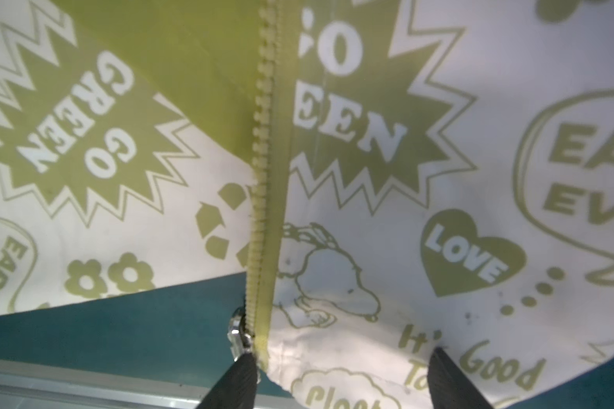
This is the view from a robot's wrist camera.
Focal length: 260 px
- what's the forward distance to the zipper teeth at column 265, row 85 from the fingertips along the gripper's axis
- 0.009 m
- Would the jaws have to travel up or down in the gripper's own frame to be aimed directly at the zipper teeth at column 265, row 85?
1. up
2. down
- 1
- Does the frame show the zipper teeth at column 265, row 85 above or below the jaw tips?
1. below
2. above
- 2
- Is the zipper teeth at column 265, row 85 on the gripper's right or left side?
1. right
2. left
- 2
